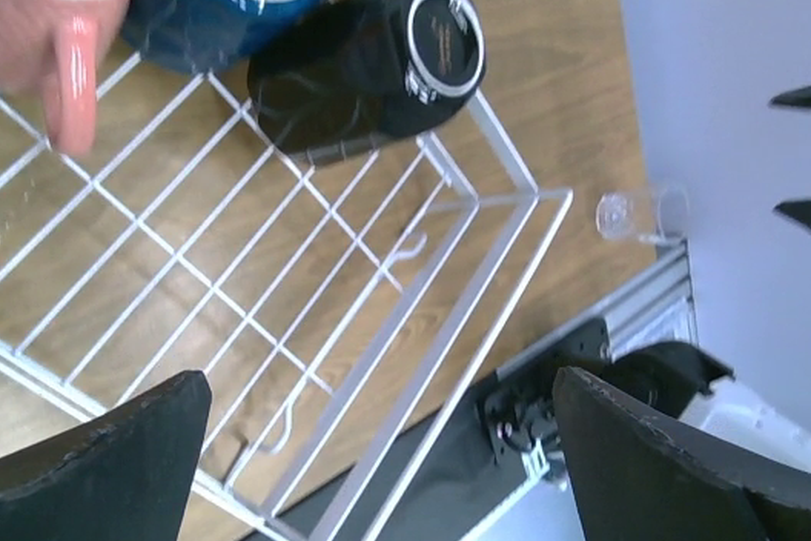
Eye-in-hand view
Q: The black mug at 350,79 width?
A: 73 millimetres
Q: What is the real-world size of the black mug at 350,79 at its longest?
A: 128 millimetres
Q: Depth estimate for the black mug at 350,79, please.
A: 273 millimetres
